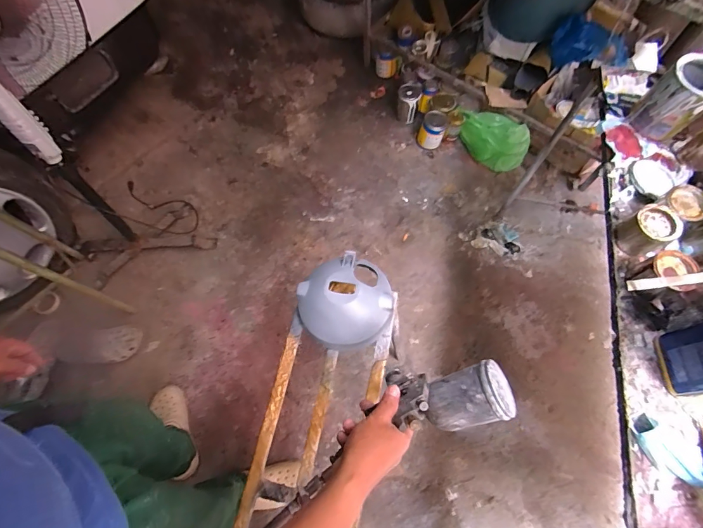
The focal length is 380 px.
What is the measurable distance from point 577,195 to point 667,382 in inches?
43.81

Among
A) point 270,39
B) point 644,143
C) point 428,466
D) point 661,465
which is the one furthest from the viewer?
point 270,39

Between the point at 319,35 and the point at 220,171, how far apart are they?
0.88 m

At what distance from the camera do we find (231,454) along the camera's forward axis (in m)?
1.18

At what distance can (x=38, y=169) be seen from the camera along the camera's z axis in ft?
3.87

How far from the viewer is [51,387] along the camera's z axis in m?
1.21

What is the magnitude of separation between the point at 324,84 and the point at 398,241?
89.2 cm

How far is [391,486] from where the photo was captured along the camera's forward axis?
3.715 feet

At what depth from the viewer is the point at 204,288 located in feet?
4.62

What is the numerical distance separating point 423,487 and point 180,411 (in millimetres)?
790

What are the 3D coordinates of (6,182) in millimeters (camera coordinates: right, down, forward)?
(-1045, -247, 1139)

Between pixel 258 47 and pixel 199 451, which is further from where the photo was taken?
pixel 258 47

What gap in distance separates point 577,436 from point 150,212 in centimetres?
173.8

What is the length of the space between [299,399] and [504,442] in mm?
656

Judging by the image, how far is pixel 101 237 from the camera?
4.948 ft

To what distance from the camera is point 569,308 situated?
1322mm

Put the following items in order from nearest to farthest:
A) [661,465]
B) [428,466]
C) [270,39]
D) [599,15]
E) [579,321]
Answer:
[661,465] < [428,466] < [579,321] < [599,15] < [270,39]

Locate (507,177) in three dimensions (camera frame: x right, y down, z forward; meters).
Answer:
(0.648, -0.360, 1.565)

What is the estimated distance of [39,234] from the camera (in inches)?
50.80

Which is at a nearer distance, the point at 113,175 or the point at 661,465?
the point at 661,465

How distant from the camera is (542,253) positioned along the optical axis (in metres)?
1.43

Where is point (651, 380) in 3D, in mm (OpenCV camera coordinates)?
(497, 193, 625)

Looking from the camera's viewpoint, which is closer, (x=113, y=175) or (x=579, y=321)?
(x=579, y=321)
